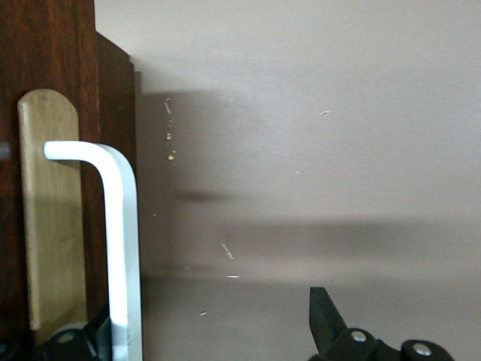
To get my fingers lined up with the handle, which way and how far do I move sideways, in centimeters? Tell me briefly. Roughly 3.9 cm left for the handle.
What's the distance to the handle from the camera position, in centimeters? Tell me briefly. About 11.2 cm from the camera.
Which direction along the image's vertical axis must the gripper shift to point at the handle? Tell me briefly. Move the hand up.
